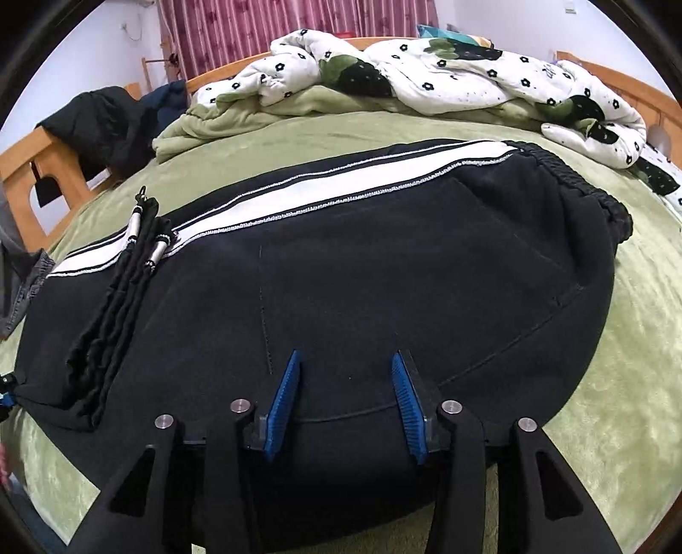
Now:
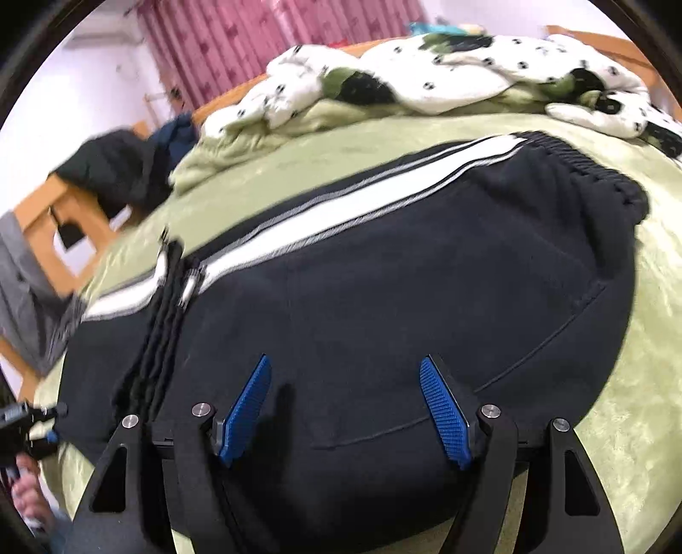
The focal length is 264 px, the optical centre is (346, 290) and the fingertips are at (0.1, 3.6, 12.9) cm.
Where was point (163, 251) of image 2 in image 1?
[136, 210]
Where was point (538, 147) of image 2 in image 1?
[529, 156]
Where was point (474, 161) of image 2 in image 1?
[463, 160]
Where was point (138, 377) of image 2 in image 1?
[96, 339]
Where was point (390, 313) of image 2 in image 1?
[365, 293]
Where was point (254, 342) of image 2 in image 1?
[223, 312]
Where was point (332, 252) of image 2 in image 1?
[310, 228]
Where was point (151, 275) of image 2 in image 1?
[122, 236]
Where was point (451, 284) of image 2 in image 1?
[429, 271]
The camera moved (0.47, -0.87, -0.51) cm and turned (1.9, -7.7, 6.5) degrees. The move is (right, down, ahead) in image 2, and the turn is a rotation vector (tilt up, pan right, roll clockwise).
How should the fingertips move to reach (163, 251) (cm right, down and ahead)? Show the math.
In image 1: (136, 210)
Lens distortion: too large to triangulate
Depth by eye ≈ 22.6 cm
Right of the camera ≈ -19.2 cm
Down from the camera ≈ -4.1 cm
From the fingertips = (right, down, depth) − fingertips = (-19.2, -4.1, 22.6) − (0.1, 3.6, 12.9) = (-19.3, -7.7, 9.7) cm
Would closing now pinch that exact spot? no
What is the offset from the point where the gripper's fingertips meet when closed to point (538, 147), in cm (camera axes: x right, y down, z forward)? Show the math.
In image 1: (529, 156)
Lens distortion: too large to triangulate
Depth by eye ≈ 15.6 cm
Right of the camera ≈ 16.6 cm
Down from the camera ≈ -12.4 cm
From the fingertips = (right, down, depth) − fingertips = (16.6, -12.4, 15.6) − (0.1, 3.6, 12.9) = (16.5, -16.0, 2.7) cm
Would closing now pinch that exact spot? no
